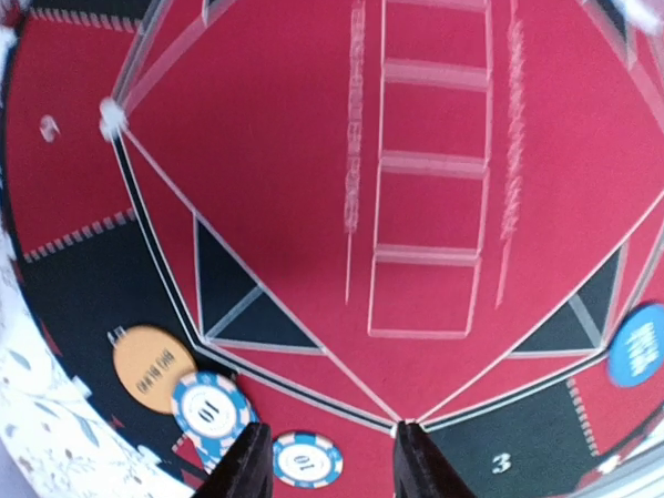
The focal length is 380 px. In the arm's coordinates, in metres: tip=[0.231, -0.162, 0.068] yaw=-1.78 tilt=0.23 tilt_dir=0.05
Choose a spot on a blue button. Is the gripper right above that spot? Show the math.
Blue button: pixel (643, 339)
Where the gripper would land: (343, 331)
Error right in the picture: about 0.163 m
Error up in the picture: about -0.012 m
Picture right, in the arm's axes = (cos(yaw), sin(yaw)) = (cos(-1.78), sin(-1.78)) = (-0.208, -0.978)
Picture up, in the arm's axes = (-sin(yaw), cos(yaw)) = (0.978, -0.208)
Move = error right * picture right + error up * picture up = 0.163 * (-0.208, -0.978) + (-0.012) * (0.978, -0.208) = (-0.046, -0.157) m
New position = tip + move = (0.231, -0.162) + (-0.046, -0.157) = (0.185, -0.319) m
Length of the move = sqrt((-0.046)^2 + (-0.157)^2) = 0.164 m
Lined up (within 0.02 m)? 0.164 >= 0.02, so no
